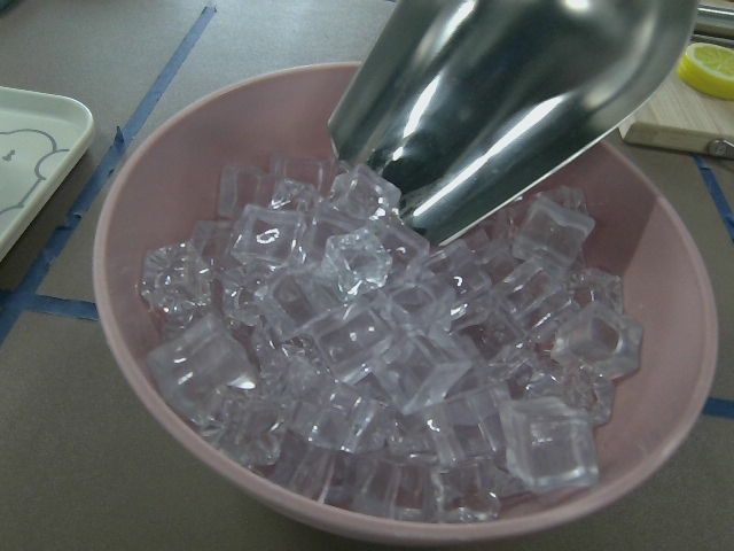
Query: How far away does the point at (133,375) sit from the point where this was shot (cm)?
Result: Roughly 13.6cm.
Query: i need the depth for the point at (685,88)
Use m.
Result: Roughly 0.426m.
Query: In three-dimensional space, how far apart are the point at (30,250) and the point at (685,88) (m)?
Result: Roughly 0.476m.
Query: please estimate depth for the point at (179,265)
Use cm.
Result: Roughly 19.2cm.
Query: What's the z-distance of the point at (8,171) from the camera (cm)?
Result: Roughly 30.7cm.
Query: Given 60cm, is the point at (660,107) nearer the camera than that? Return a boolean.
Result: True
